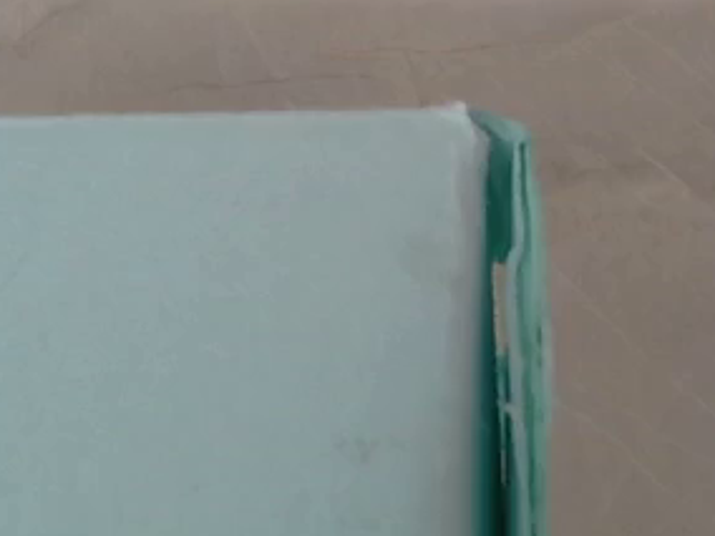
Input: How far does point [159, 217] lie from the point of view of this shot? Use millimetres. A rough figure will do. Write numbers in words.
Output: Seventy-two millimetres.
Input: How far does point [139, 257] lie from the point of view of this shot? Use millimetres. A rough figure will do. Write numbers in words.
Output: Seventy-one millimetres.
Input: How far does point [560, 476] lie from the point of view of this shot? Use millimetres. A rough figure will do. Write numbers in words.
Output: Two hundred eight millimetres.
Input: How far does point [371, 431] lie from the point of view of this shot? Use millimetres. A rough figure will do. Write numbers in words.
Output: Sixty-three millimetres.
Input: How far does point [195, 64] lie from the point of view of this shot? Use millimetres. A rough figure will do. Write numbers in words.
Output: Three hundred six millimetres.
